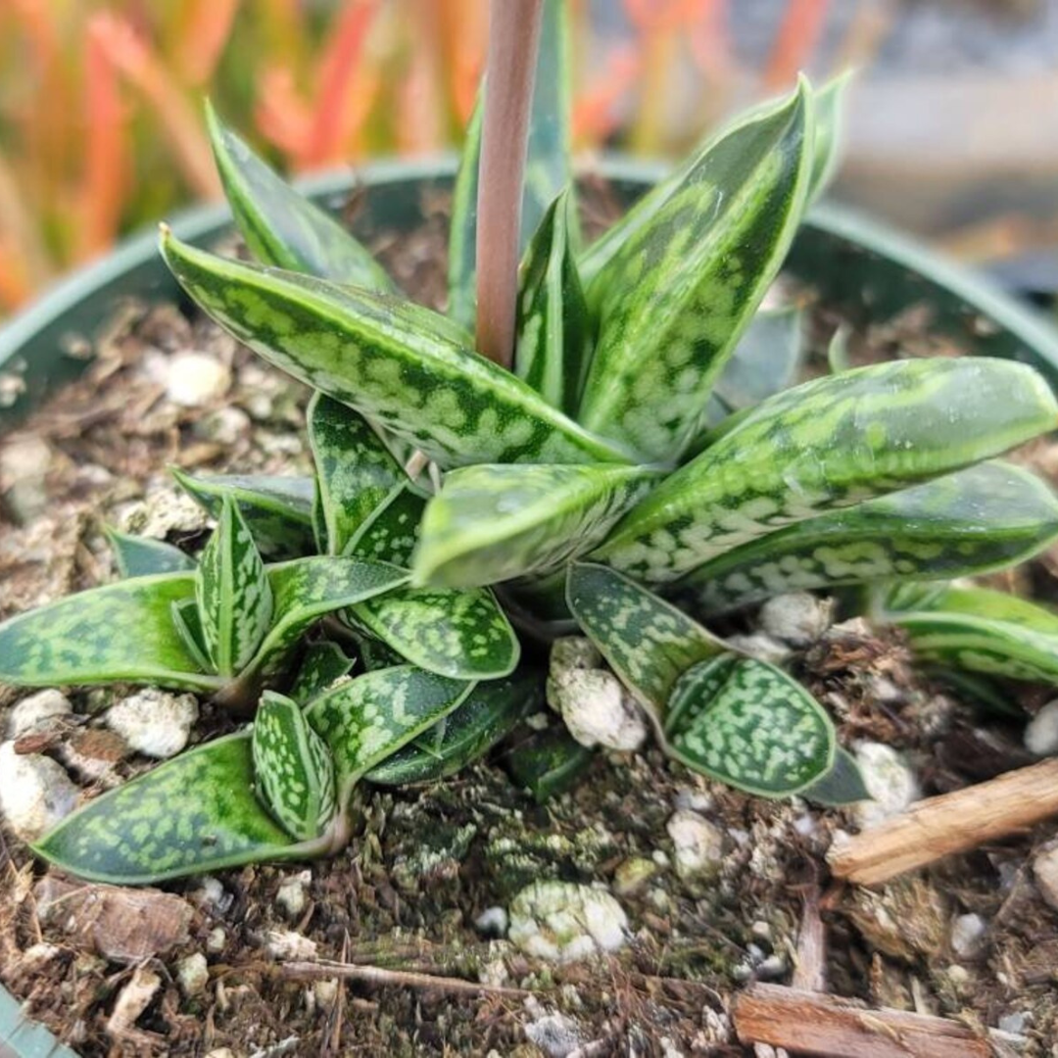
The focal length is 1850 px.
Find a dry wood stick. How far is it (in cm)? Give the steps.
Pixel: (392, 977)
Opposite edges: (279, 966), (527, 991)
Apparent span = sqrt((527 - 279)**2 + (991 - 966)**2) = 249 px
Real span ~ 3.0 cm
Depth = focal length * real span / apparent span = 1850 * 3.0 / 249 = 22.3 cm
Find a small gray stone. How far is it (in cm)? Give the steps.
Pixel: (155, 722)
Opposite edges: (106, 721), (194, 722)
Apparent span = sqrt((194 - 106)**2 + (722 - 721)**2) = 88 px
Real span ~ 1.1 cm
Depth = focal length * real span / apparent span = 1850 * 1.1 / 88 = 23.1 cm
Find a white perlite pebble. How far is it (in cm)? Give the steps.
Pixel: (566, 922)
Opposite edges: (510, 918), (627, 925)
Apparent span = sqrt((627 - 510)**2 + (925 - 918)**2) = 117 px
Real span ~ 1.4 cm
Depth = focal length * real span / apparent span = 1850 * 1.4 / 117 = 22.1 cm
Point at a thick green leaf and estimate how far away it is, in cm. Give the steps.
Pixel: (384, 364)
Opposite edges: (162, 250), (622, 459)
Apparent span = sqrt((622 - 162)**2 + (459 - 250)**2) = 505 px
Real span ~ 5.5 cm
Depth = focal length * real span / apparent span = 1850 * 5.5 / 505 = 20.1 cm
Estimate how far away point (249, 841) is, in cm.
21.7
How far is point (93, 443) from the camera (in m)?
0.278
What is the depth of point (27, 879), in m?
0.220
